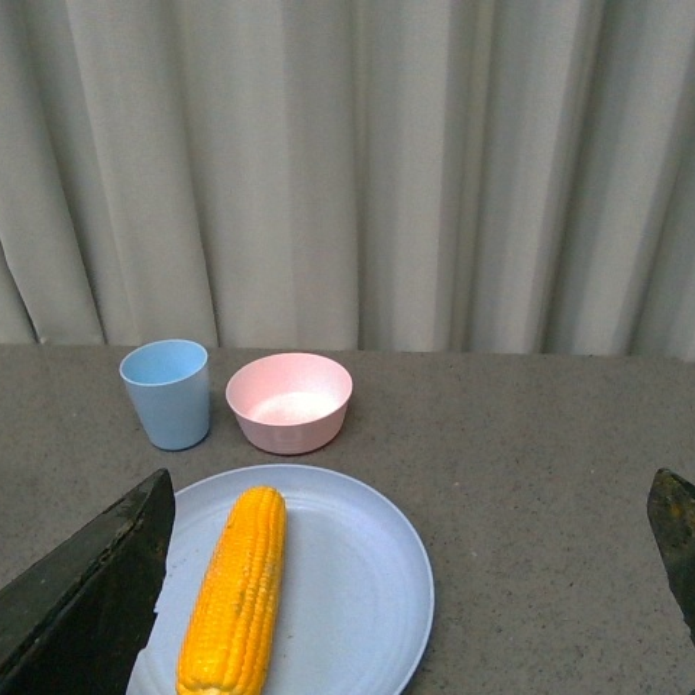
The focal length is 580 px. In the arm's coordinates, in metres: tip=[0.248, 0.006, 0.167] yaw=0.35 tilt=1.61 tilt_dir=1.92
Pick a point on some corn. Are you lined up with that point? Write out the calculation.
Corn: pixel (225, 655)
Where the gripper would land if lowered vertically: below the picture
Offset right in the picture ≈ -0.083 m
Offset up in the picture ≈ 0.122 m
Picture right, in the arm's axes = (cos(yaw), sin(yaw)) = (cos(0.35), sin(0.35)) = (0.939, 0.343)
Picture up, in the arm's axes = (-sin(yaw), cos(yaw)) = (-0.343, 0.939)
Move = offset right × picture right + offset up × picture up = -0.083 × (0.939, 0.343) + 0.122 × (-0.343, 0.939) = (-0.120, 0.086) m
Target = tip + move = (0.248, 0.006) + (-0.120, 0.086) = (0.128, 0.092) m
Distance to move = √((-0.120)² + 0.086²) = 0.148 m
Lined up (within 0.02 m)? 0.148 ≥ 0.02, so no
